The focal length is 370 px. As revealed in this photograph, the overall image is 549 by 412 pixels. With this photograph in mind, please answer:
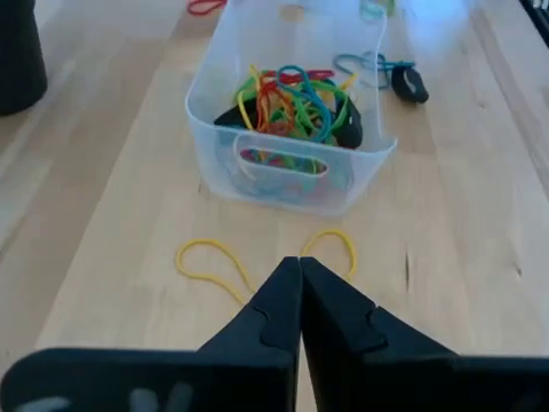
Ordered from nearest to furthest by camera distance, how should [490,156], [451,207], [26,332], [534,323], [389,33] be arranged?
1. [26,332]
2. [534,323]
3. [451,207]
4. [490,156]
5. [389,33]

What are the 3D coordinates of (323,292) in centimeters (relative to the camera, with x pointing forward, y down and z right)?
(8.1, 1.9, 1.0)

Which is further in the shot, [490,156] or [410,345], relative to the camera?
[490,156]

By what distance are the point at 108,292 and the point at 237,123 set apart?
0.165m

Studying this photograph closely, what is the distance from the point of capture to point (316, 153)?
0.231 m

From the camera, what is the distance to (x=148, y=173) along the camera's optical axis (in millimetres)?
301

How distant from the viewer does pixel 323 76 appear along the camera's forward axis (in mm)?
351

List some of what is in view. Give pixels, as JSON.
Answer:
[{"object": "yellow band", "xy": [209, 260]}]

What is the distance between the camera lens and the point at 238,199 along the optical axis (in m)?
0.294

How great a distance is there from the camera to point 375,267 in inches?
10.85

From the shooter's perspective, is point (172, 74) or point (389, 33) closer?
point (172, 74)

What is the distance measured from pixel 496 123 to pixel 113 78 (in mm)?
392

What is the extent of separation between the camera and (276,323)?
66mm

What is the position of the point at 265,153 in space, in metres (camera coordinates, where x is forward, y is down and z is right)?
(0.256, -0.036, -0.006)

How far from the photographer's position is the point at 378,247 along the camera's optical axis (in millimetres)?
286

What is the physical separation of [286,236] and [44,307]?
0.561 feet

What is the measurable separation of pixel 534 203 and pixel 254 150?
10.03 inches

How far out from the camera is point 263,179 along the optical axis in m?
0.268
